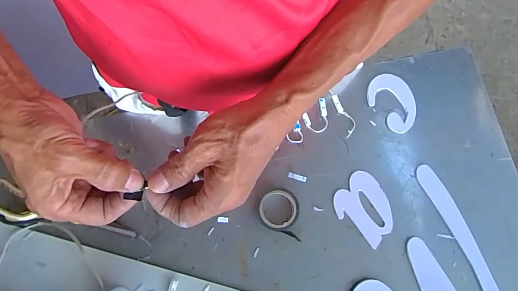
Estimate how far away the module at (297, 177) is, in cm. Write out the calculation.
Endpoints: (287, 174), (306, 180)
Actual size ~ 2.8 cm
Size in the image = sqrt((306 - 287)**2 + (180 - 174)**2) = 20 px
Focal length ~ 340 px
Distance = focal length * actual size / size in the image = 340 * 2.8 / 20 = 47.6 cm
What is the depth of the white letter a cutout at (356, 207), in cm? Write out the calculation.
Endpoints: (339, 189), (389, 233)
Actual size ~ 9.1 cm
Size in the image = sqrt((389 - 339)**2 + (233 - 189)**2) = 67 px
Distance = focal length * actual size / size in the image = 340 * 9.1 / 67 = 46.2 cm
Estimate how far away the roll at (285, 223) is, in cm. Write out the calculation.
Endpoints: (266, 193), (301, 241)
Actual size ~ 7.9 cm
Size in the image = sqrt((301 - 266)**2 + (241 - 193)**2) = 59 px
Distance = focal length * actual size / size in the image = 340 * 7.9 / 59 = 45.5 cm
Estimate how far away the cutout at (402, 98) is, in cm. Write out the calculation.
Endpoints: (371, 79), (412, 126)
Actual size ~ 9.0 cm
Size in the image = sqrt((412 - 371)**2 + (126 - 79)**2) = 62 px
Distance = focal length * actual size / size in the image = 340 * 9.0 / 62 = 49.4 cm
